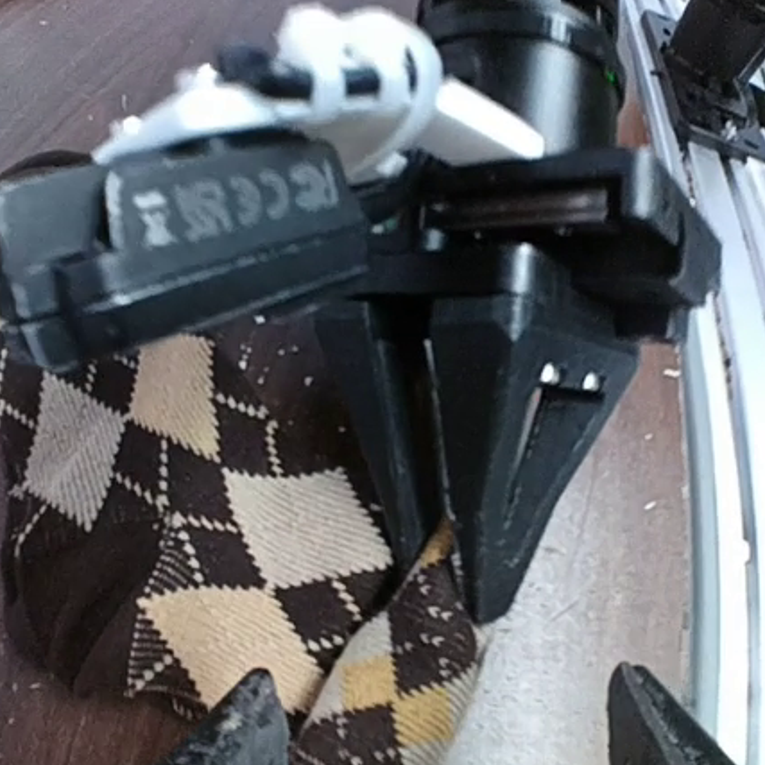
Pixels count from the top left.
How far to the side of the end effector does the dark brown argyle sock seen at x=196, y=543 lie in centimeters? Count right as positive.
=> -6.4
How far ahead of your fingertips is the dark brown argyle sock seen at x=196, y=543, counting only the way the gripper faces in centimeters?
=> 4.7
